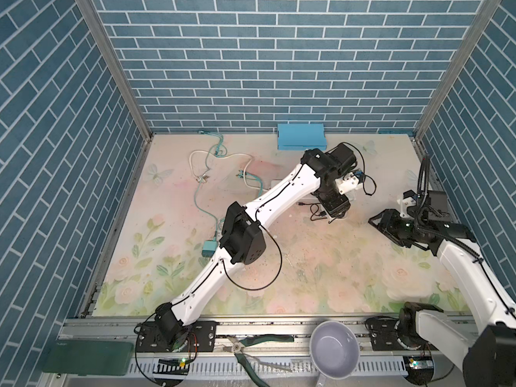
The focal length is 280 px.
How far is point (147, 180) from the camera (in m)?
1.090
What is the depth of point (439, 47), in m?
0.978
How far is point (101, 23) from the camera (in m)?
0.902
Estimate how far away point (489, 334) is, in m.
0.404
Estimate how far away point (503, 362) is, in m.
0.397
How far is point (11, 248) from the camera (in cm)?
61.3
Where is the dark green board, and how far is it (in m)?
(82, 357), 0.695 m
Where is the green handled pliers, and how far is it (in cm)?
(236, 346), 72.5 cm
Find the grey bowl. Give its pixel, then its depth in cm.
(334, 347), 73.1 cm
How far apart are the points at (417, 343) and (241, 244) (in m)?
0.503
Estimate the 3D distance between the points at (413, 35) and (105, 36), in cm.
101.3
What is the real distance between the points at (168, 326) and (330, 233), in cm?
54.2
